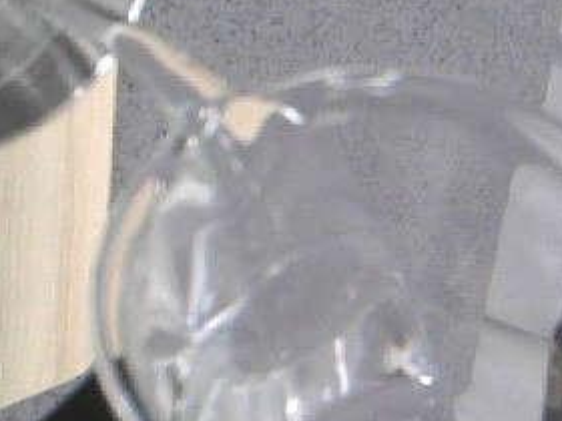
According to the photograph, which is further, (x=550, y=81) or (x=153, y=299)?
(x=550, y=81)

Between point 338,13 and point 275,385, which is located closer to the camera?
point 275,385

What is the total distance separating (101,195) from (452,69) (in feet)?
0.741

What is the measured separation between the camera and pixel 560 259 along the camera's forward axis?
12.3cm

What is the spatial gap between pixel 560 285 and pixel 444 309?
0.017 meters

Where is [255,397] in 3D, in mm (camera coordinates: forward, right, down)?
(126, -3, 23)

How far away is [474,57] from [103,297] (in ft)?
1.288

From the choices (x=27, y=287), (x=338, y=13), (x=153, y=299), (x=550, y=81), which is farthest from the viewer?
(x=550, y=81)

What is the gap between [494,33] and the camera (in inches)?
19.63

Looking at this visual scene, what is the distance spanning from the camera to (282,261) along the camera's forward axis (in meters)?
0.117

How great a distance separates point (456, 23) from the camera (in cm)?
46.9

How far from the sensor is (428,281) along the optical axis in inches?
5.11

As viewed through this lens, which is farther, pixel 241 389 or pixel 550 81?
pixel 550 81

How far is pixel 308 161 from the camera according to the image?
116 millimetres

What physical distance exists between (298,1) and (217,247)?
278mm

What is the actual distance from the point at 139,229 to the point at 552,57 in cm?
51.2

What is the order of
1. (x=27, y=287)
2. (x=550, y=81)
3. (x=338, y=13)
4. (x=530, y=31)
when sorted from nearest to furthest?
(x=27, y=287)
(x=338, y=13)
(x=530, y=31)
(x=550, y=81)

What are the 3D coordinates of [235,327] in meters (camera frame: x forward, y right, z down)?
(0.120, -0.005, 0.014)

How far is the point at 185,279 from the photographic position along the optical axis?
0.114 metres

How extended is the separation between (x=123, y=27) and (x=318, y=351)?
0.047m

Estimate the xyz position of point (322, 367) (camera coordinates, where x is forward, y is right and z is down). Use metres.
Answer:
(0.129, 0.005, 0.020)

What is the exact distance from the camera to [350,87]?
4.71 inches

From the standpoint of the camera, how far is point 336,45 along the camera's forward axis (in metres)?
0.406
